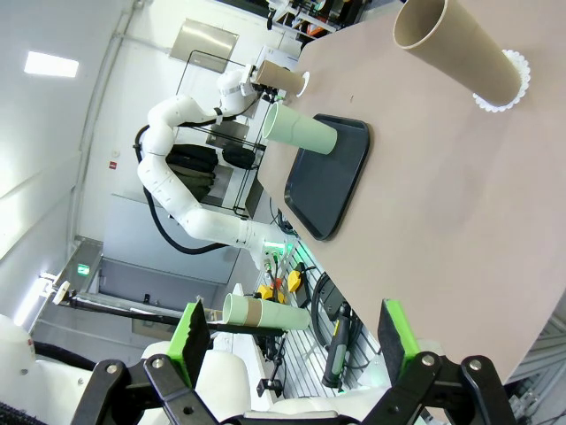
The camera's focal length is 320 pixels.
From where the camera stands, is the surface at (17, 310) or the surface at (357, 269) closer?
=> surface at (357, 269)
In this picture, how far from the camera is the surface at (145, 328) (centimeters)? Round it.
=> 344
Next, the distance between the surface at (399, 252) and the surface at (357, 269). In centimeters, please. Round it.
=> 10
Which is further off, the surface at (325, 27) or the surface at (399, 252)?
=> surface at (325, 27)
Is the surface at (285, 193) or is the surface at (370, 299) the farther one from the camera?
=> surface at (285, 193)
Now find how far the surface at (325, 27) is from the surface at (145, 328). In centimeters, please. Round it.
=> 397
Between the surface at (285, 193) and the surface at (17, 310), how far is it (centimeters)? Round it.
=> 363
